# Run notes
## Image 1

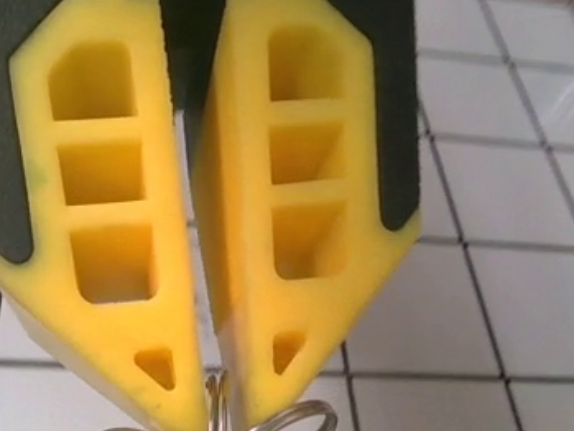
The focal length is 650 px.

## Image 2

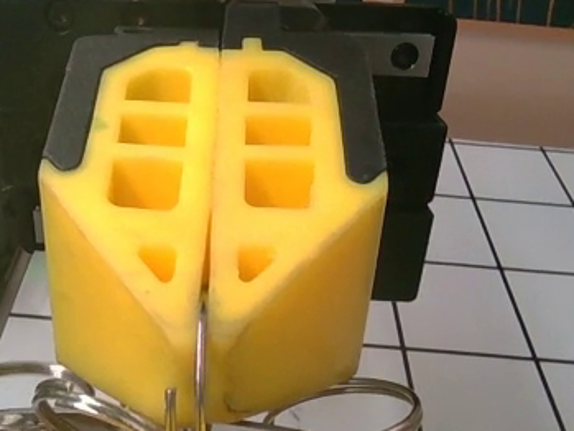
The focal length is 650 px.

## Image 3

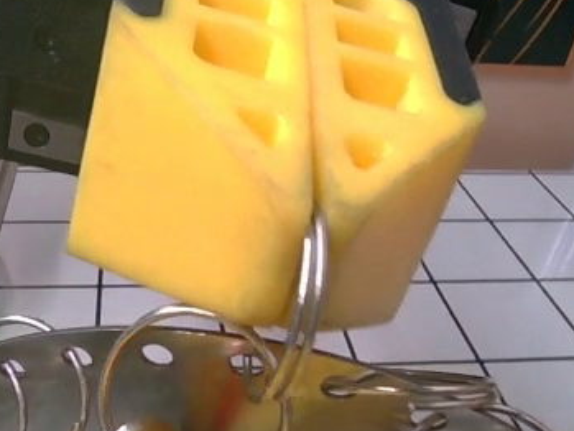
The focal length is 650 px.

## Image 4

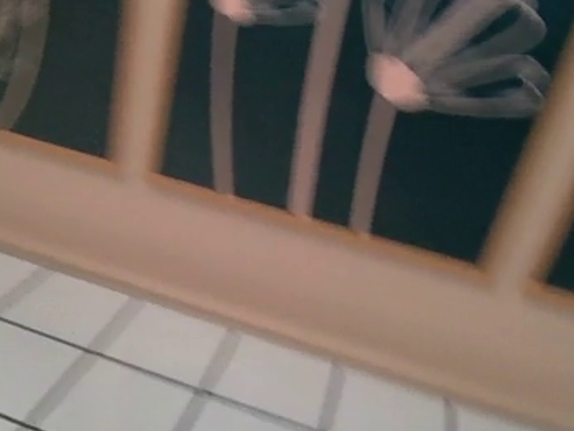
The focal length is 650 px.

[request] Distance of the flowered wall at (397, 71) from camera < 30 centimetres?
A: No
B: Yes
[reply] A
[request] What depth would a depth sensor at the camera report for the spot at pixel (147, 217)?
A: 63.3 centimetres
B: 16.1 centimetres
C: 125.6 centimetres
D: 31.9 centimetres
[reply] A
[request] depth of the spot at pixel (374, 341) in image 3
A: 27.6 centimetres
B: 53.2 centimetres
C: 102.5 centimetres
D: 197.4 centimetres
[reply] B
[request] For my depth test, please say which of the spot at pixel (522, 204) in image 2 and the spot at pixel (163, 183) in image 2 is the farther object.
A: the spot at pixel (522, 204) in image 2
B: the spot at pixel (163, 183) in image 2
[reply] A
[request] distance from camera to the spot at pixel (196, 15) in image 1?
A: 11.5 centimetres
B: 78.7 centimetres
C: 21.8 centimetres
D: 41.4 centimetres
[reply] A
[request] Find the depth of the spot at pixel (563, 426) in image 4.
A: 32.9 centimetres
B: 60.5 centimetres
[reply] B
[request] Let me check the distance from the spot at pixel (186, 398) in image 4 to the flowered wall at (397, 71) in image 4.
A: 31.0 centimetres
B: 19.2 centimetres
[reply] A
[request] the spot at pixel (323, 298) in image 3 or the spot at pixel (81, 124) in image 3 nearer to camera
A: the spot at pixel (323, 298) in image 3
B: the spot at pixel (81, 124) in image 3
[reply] A
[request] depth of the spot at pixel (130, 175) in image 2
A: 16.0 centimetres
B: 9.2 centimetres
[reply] B
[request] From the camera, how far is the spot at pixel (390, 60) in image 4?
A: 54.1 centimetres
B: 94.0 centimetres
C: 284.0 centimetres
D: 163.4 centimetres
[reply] A
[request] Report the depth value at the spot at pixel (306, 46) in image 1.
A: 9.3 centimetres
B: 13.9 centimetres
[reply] A
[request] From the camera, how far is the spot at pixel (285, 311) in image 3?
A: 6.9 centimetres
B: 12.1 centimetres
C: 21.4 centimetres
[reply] A
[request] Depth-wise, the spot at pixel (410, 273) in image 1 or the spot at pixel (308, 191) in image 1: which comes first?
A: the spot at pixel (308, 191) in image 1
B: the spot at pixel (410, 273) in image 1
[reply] A
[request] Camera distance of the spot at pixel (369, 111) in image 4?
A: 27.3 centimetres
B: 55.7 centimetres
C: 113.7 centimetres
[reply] B
